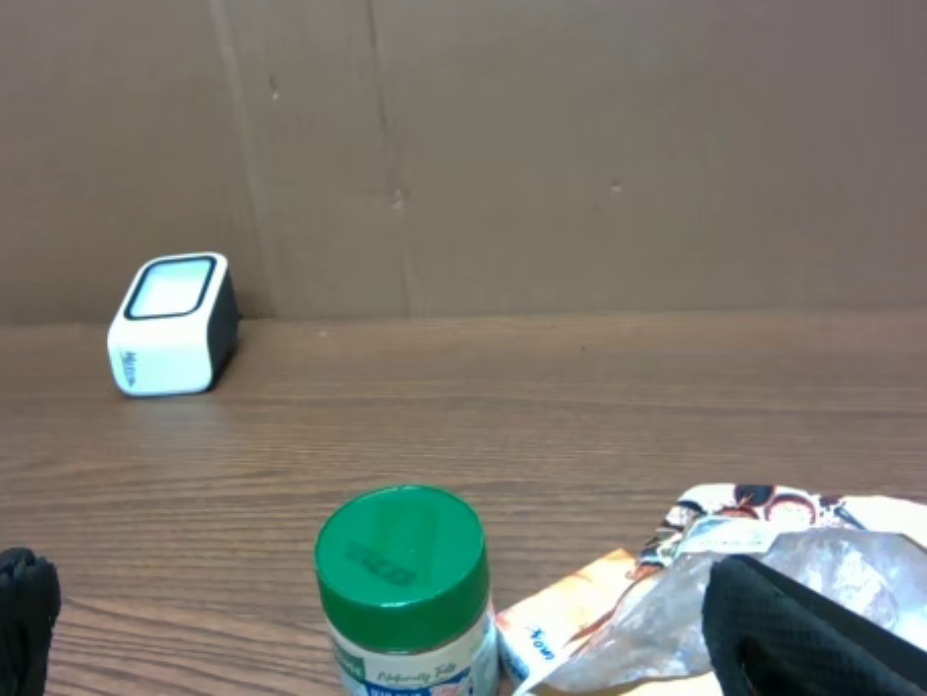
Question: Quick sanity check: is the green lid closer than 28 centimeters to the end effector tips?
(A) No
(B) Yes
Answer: B

